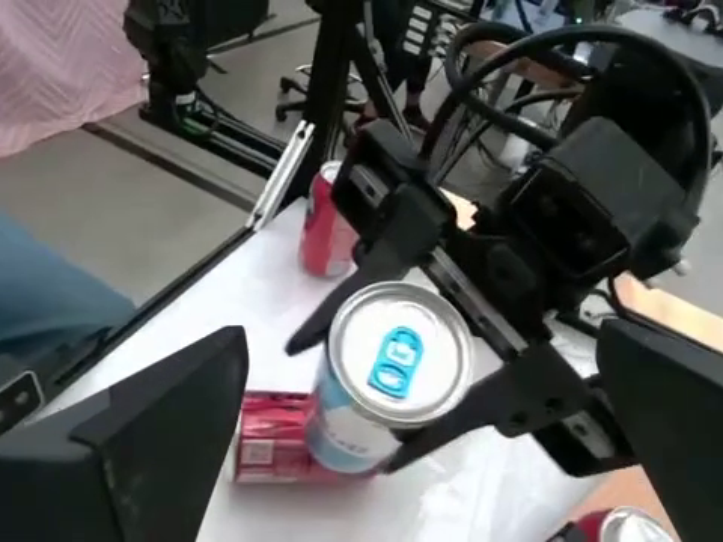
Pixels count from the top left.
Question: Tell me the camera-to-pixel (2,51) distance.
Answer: Approx. 1494 mm

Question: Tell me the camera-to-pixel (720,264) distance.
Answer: Approx. 2692 mm

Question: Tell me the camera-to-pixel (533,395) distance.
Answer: Approx. 186 mm

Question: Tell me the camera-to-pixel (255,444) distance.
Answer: Approx. 334 mm

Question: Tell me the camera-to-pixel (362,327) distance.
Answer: Approx. 172 mm

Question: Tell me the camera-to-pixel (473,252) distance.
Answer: Approx. 204 mm

